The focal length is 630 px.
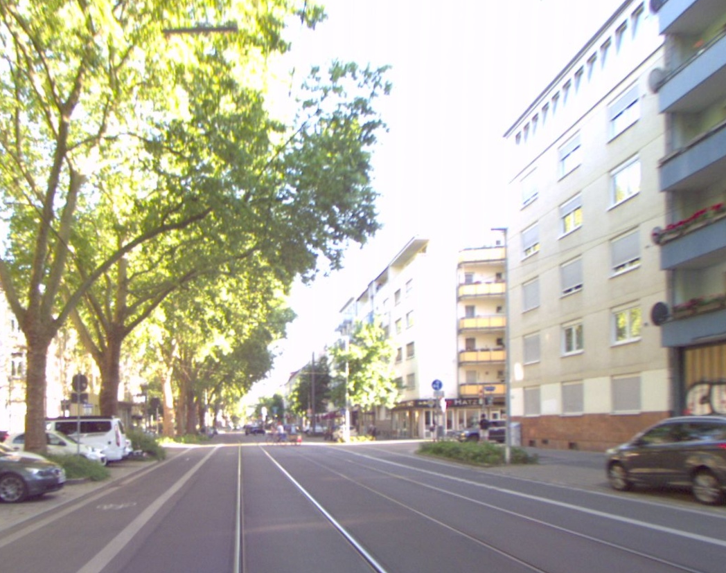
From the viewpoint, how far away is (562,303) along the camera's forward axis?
3245 cm

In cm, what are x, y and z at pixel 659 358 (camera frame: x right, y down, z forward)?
(1029, 289, 2518)

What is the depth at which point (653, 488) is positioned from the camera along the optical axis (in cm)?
1438

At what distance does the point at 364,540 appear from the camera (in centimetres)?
850

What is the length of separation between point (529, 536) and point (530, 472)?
13.4m

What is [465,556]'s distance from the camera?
7.67 metres

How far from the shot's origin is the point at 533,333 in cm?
3502

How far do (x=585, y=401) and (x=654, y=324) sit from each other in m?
5.35

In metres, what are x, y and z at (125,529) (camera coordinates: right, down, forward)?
(-3.91, 3.92, 9.32)

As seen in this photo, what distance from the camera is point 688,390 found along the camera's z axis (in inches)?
934

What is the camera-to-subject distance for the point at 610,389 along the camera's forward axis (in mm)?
27921

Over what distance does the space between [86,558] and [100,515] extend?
4265mm

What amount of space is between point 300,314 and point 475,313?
2083cm

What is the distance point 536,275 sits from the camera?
35.3 meters

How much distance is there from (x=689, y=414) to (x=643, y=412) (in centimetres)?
238

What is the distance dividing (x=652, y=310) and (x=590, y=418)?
18.8 ft

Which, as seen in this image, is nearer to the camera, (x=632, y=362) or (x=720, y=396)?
(x=720, y=396)

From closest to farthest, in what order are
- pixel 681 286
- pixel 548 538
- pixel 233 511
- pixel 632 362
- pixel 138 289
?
1. pixel 548 538
2. pixel 233 511
3. pixel 681 286
4. pixel 632 362
5. pixel 138 289

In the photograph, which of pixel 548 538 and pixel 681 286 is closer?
pixel 548 538

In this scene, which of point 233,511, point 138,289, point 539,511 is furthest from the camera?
point 138,289

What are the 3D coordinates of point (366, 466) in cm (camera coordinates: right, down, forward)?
(4, 683, 2372)

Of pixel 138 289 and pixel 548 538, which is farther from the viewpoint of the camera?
pixel 138 289

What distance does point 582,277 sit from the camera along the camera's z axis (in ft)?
102
